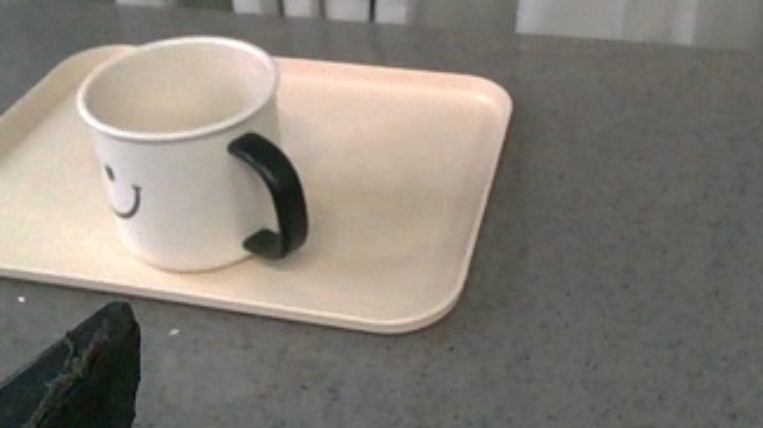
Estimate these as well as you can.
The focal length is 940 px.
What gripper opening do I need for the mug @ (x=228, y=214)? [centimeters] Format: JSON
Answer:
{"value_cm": 8.5}
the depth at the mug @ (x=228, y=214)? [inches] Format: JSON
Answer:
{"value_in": 17.3}
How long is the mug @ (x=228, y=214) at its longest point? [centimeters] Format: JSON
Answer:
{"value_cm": 12.3}
